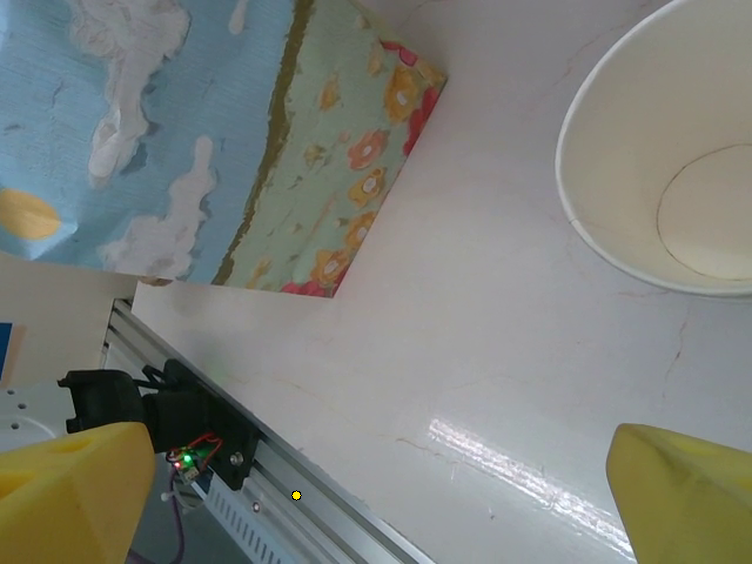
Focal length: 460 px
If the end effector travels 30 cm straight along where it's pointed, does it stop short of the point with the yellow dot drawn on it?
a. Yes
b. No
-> b
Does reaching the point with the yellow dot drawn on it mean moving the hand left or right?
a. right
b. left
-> b
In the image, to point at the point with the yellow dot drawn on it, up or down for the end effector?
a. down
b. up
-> a
